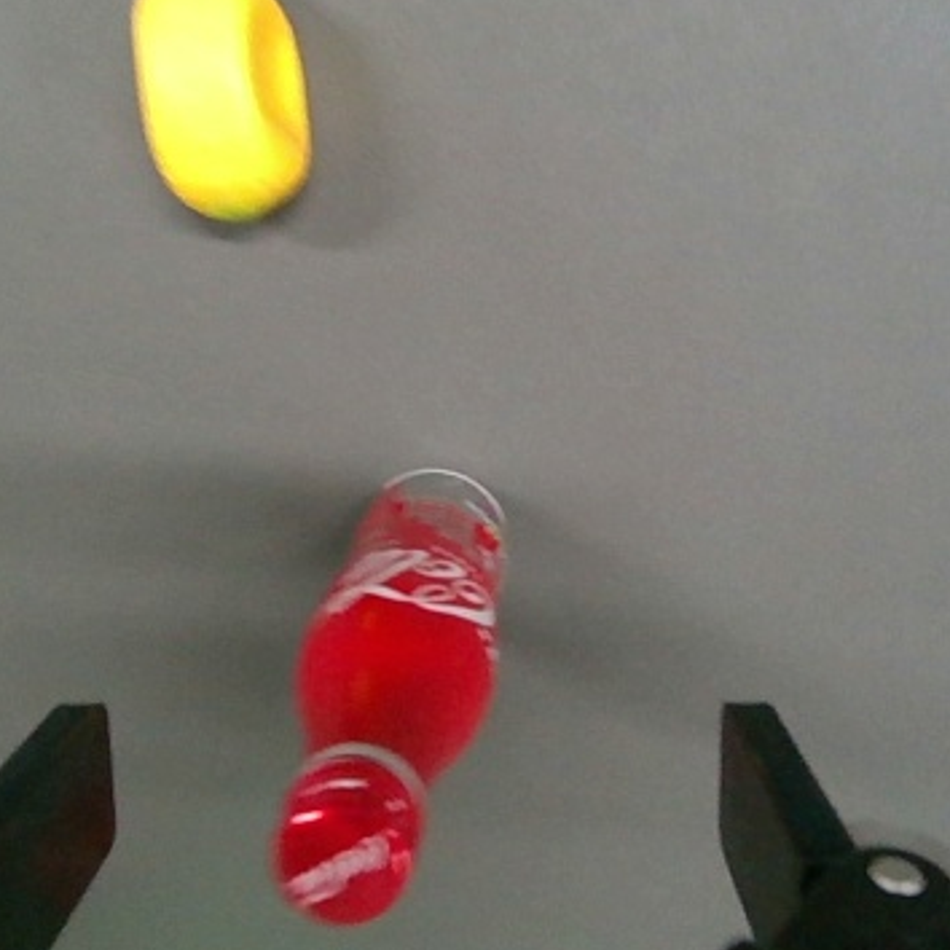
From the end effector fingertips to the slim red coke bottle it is 9 cm.
